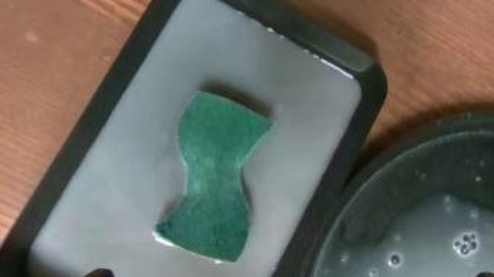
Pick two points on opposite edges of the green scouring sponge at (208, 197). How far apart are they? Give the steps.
Real span ≈ 11.6 cm
Edge pixels: (197, 253), (230, 101)
Span in pixels = sqrt((230 - 197)^2 + (253 - 101)^2) = 156 px
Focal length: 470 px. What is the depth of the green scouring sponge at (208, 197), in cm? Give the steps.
Depth = focal length * real span / span in pixels = 470 * 11.6 / 156 = 34.9 cm
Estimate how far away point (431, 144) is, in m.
0.402
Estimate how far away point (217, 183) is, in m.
0.346
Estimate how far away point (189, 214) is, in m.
0.347
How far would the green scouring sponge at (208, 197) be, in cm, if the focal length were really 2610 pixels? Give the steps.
Depth = focal length * real span / span in pixels = 2610 * 11.6 / 156 = 194.1 cm
